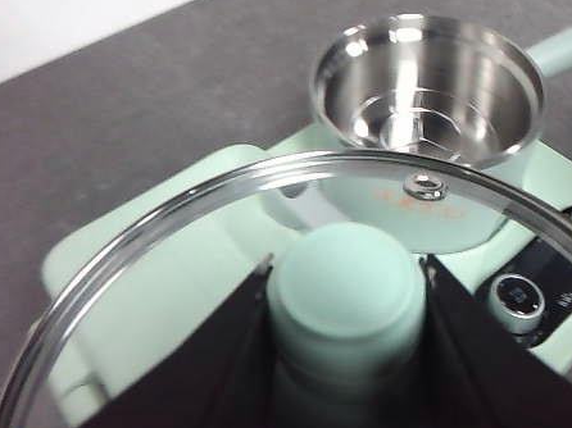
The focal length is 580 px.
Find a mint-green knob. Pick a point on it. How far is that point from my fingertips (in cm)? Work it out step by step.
Where the fingertips would meet: pixel (351, 278), depth ≈ 12.3 cm
Mint-green knob: pixel (346, 288), depth ≈ 10.6 cm
Forward = object depth - fingertip depth = 10.6 - 12.3 = -1.7 cm
Right of the fingertips ≈ -0.1 cm
Down from the fingertips ≈ -0.2 cm
Distance = √(forward² + right² + down²) = √((-1.7)² + (-0.1)² + (-0.2)²) = 1.7 cm
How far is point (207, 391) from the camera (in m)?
0.08
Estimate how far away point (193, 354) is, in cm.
8.5
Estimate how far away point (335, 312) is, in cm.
10.2
